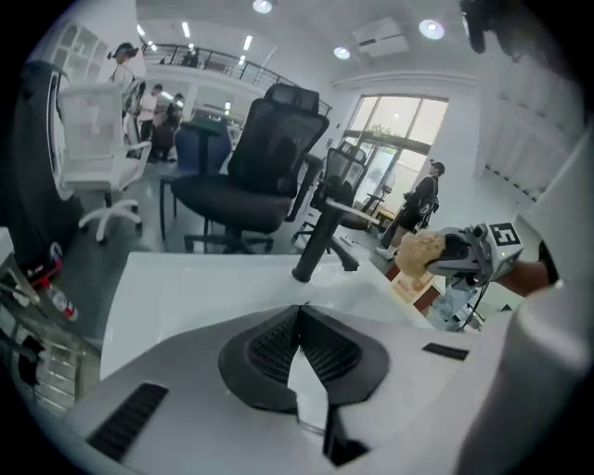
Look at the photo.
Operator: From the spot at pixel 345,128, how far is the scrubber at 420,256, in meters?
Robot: 6.083 meters.
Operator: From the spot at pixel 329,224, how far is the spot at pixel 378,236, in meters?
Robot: 3.236 meters.
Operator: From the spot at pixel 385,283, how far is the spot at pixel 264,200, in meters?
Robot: 0.611 meters.
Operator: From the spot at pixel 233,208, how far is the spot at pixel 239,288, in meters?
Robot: 0.358 meters.
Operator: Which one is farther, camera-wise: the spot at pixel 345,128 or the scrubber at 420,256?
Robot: The spot at pixel 345,128.
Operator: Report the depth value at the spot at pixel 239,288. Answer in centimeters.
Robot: 24.0 centimeters.
